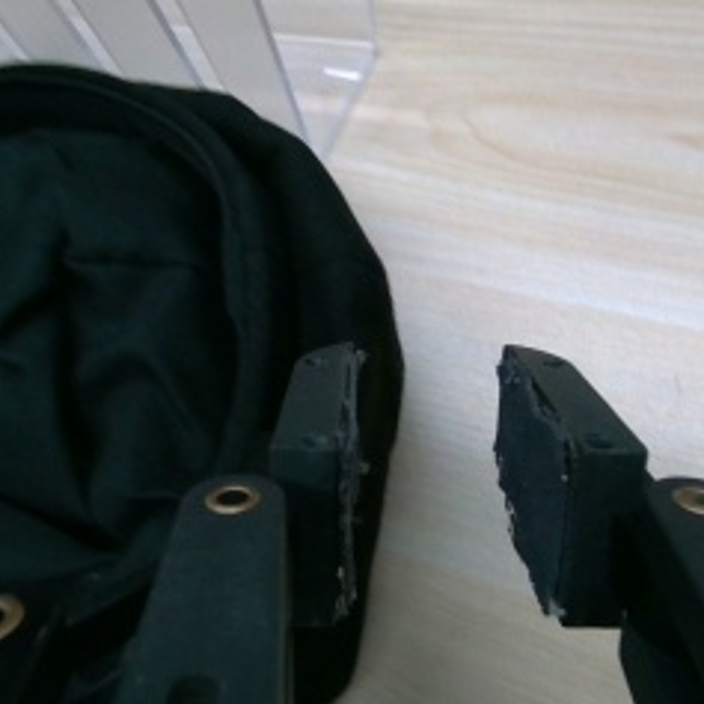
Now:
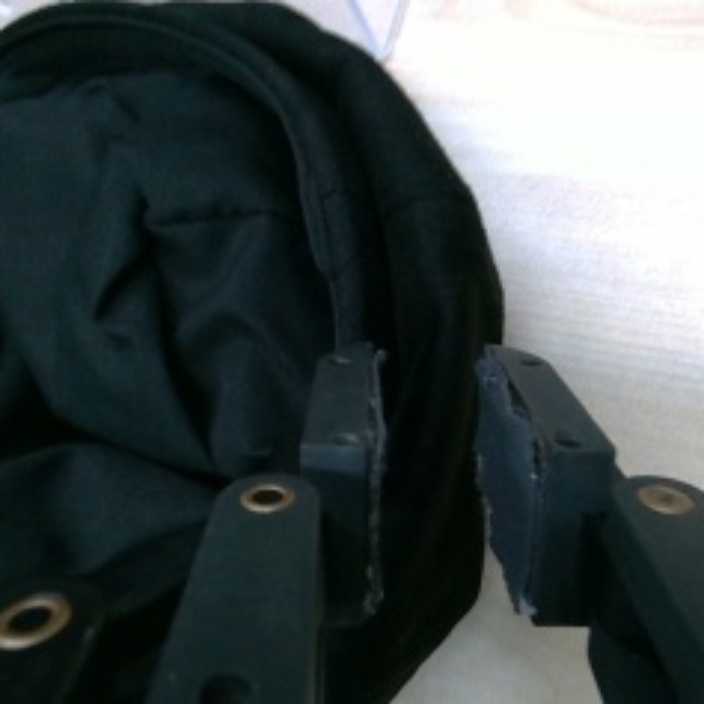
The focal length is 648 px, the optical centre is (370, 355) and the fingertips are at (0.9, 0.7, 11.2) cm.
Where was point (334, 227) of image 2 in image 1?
[252, 277]
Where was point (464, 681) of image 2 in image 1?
out of view
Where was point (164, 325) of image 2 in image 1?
[63, 360]
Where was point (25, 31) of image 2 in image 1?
out of view
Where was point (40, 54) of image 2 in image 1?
out of view
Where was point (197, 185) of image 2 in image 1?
[122, 231]
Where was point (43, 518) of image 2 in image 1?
out of view
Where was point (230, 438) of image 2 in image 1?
[112, 482]
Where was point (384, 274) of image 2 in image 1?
[293, 328]
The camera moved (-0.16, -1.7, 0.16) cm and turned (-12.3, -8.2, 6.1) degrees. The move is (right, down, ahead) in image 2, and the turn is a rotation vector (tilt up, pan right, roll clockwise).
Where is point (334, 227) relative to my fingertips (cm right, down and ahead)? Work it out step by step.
Same point in image 1: (252, 277)
Lens distortion: small
With the camera's turn undone = (252, 277) rotated by (12.3, 8.2, -6.1) degrees = (327, 141)
Disparity in y = 141 - 227 = -86 px
Pixels from centre = 141 - 355 = -214 px
Depth = (focal length * move down - pixels from centre * move ahead) / disparity = (648 * (-1.7) - (-214) * 0.16) / (-86) = (-1101.6 - (-34.24)) / (-86) = -1067.36 / (-86) = 12.4 cm
Right of the camera = (x - centre x) * depth / focal length = (334 - 370) * 12.4 / 648 = -0.7 cm
Down from the camera = (y - centre y) * depth / focal length = (227 - 355) * 12.4 / 648 = -2.4 cm
From the fingertips = (right, down, depth) - fingertips = (-0.7, -2.4, 12.4) - (0.9, 0.7, 11.2) = (-1.6, -3.1, 1.2) cm
Is that point where the fingertips would close? no
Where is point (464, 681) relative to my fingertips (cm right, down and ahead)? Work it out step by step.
Same point in image 1: out of view, so can't triangulate
Estimated depth ≈ 15.8 cm
Right of the camera = (x - centre x) * depth / focal length = (464 - 370) * 15.8 / 648 = 2.3 cm
Down from the camera = (y - centre y) * depth / focal length = (681 - 355) * 15.8 / 648 = 7.9 cm
From the fingertips = (right, down, depth) - fingertips = (2.3, 7.9, 15.8) - (0.9, 0.7, 11.2) = (1.4, 7.2, 4.6) cm
Is that point where the fingertips would close? no
